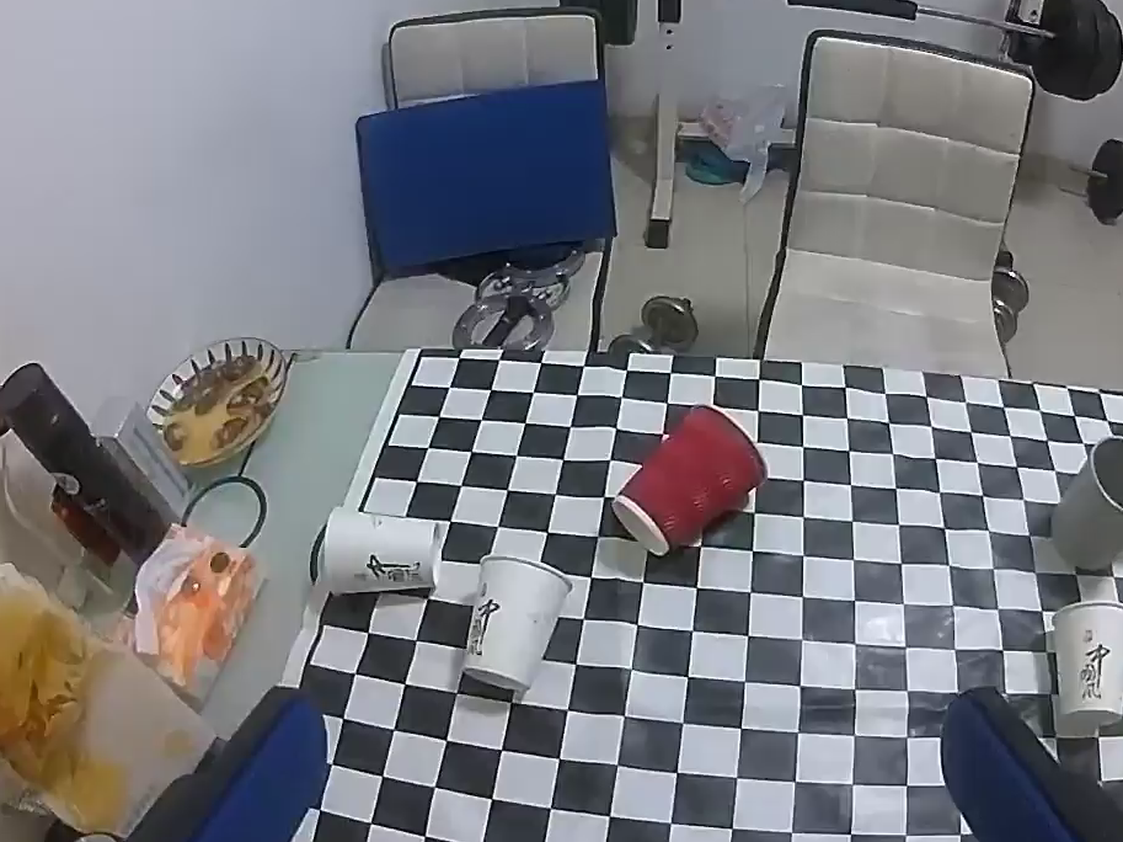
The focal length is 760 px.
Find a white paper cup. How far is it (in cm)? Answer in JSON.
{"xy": [512, 622], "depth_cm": 54.2}
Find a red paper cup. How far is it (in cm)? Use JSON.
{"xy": [690, 477], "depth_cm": 60.4}
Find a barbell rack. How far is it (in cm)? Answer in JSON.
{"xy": [823, 0], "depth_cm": 160.9}
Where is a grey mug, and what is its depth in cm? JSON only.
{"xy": [1108, 501], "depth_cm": 53.6}
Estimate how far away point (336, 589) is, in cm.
59.1
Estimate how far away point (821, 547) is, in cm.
63.7
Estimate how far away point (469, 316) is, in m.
1.255
